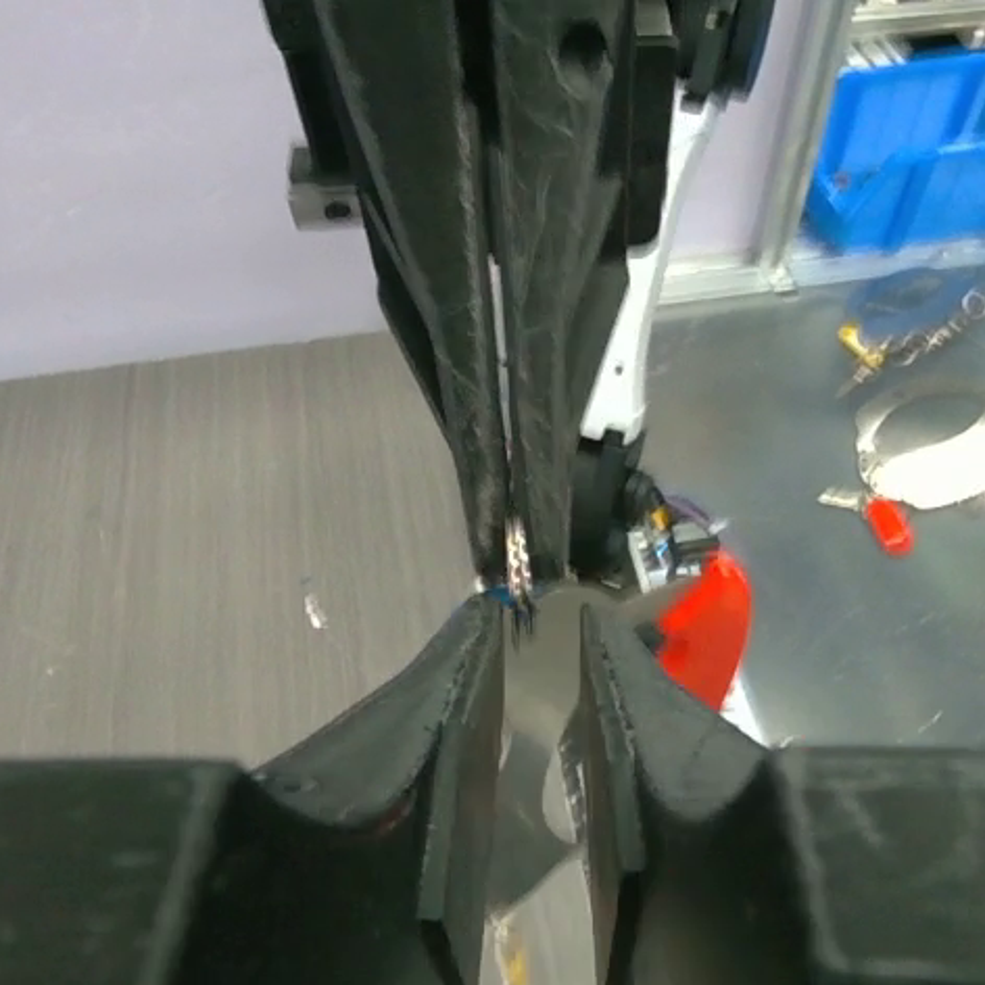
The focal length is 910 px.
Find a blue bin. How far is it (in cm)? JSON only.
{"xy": [910, 193], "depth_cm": 82.9}
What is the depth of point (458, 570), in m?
0.661
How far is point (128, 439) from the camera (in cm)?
73.6
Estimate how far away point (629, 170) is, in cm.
16.6
